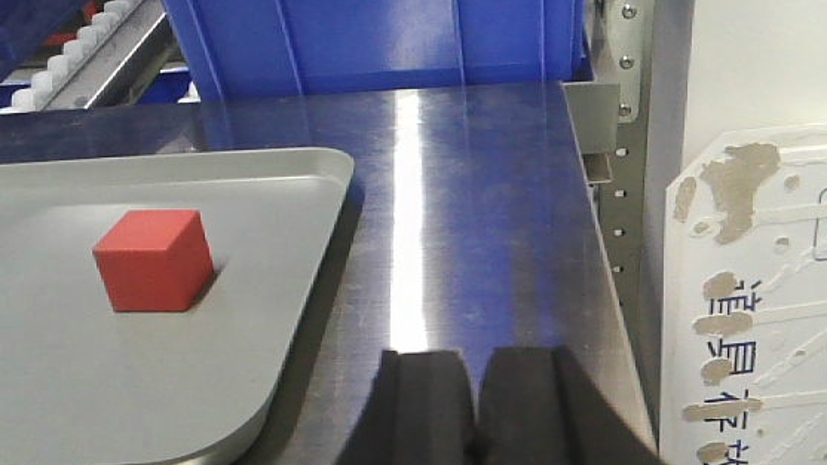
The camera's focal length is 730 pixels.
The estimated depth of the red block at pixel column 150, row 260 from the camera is 33.4 cm.
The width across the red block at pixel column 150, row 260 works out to 5.3 cm.
